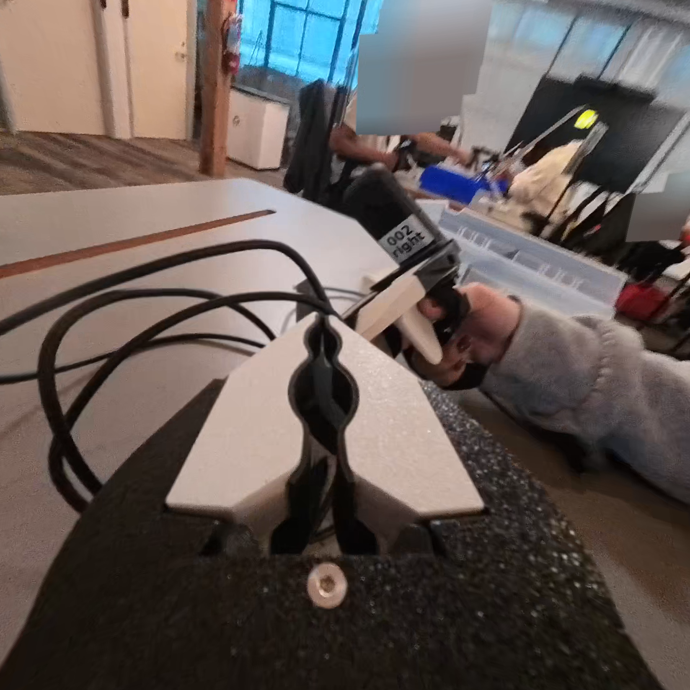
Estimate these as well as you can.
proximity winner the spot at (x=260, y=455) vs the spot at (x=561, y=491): the spot at (x=260, y=455)
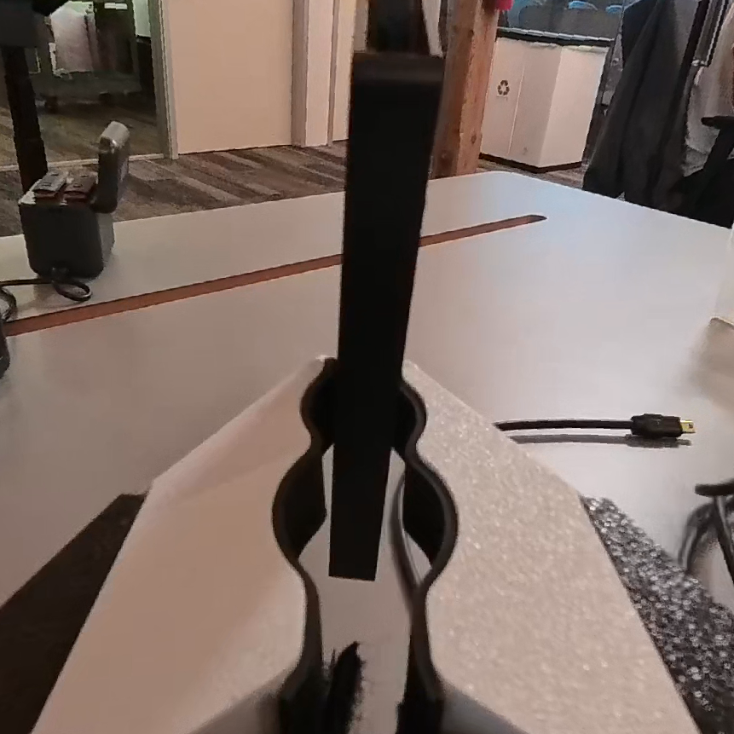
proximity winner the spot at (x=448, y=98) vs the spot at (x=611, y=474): the spot at (x=611, y=474)
